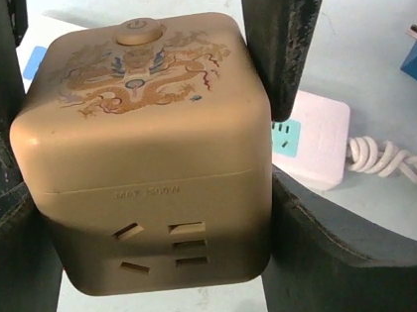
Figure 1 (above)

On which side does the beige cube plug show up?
left
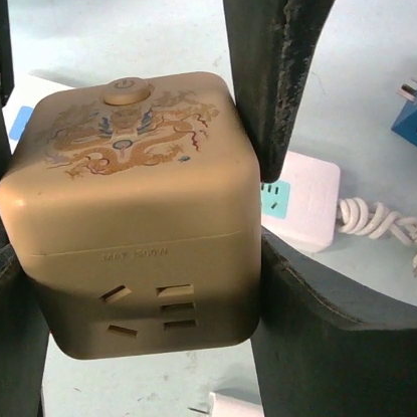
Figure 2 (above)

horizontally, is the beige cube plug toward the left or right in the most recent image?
left
